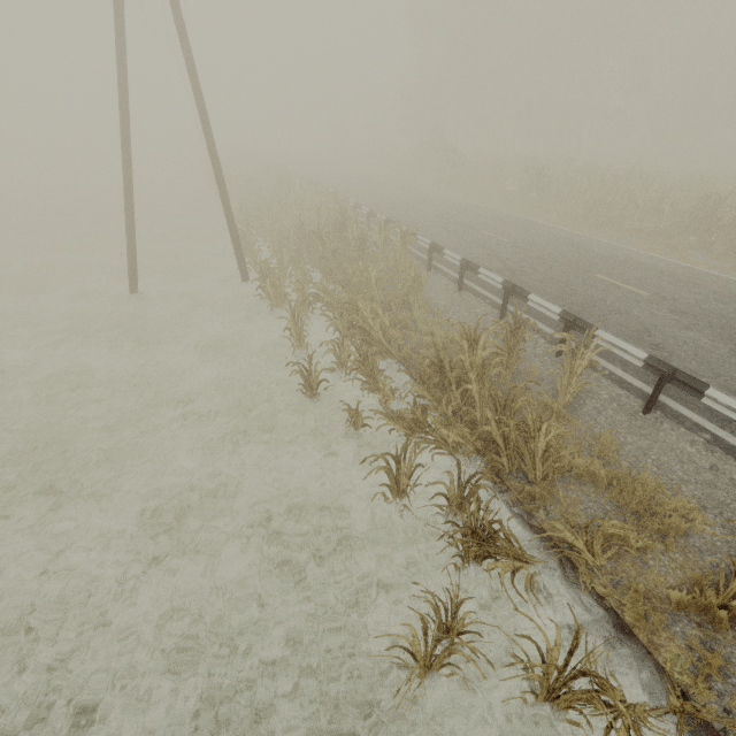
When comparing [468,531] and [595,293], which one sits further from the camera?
[595,293]

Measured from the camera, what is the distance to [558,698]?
11.6 ft

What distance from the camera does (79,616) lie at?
16.2 feet

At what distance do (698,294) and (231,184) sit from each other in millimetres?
25625

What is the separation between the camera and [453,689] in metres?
4.19

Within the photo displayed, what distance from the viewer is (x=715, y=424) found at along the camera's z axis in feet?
20.1

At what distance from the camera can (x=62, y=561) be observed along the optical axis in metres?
5.57

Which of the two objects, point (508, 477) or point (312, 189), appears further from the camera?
point (312, 189)

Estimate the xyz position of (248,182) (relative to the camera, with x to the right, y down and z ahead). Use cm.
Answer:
(-743, -1160, 2298)

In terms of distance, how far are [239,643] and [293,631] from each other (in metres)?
0.67

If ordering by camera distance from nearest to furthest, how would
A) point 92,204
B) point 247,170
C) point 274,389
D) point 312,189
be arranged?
point 274,389
point 312,189
point 247,170
point 92,204

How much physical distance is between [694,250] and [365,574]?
54.9 ft

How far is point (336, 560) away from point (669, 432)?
232 inches

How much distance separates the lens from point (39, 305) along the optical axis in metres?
13.3

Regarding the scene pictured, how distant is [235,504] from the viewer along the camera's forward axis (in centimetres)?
630

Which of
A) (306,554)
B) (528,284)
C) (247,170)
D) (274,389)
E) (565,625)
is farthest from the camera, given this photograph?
(247,170)

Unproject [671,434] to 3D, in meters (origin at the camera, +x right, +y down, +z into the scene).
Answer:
(5.10, 1.11, 6.19)

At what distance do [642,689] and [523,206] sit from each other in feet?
69.8

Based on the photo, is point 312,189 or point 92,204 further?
point 92,204

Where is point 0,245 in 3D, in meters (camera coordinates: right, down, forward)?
(-20.59, -6.86, 20.62)

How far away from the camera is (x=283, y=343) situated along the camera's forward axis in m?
10.7

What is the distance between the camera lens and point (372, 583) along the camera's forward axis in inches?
203
